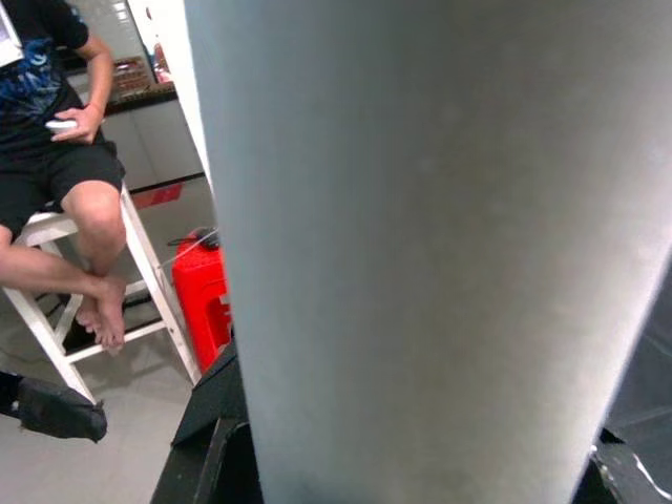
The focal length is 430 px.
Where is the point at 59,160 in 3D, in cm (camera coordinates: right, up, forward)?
(-73.4, 23.2, 111.7)

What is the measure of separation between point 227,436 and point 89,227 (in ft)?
3.795

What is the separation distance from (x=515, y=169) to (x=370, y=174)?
13 millimetres

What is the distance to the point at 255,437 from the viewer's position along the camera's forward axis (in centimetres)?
6.1

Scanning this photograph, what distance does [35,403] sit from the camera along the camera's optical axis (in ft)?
0.719

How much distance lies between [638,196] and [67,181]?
1.276 meters

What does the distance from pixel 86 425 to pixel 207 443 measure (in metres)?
0.201

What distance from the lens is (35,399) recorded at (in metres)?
0.221

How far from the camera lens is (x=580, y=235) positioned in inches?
1.66

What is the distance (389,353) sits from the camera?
0.047m

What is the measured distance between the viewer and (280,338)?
0.051 meters

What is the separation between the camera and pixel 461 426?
5.2 centimetres

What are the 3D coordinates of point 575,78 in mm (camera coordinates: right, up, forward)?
(20, 15, 37)

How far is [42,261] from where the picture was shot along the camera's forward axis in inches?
41.31

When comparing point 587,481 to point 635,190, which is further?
point 587,481

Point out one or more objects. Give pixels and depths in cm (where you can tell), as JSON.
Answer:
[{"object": "white stool", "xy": [147, 285]}, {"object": "person", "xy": [63, 159], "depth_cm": 111.9}, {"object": "red container", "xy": [201, 300]}]

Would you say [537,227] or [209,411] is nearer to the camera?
[537,227]
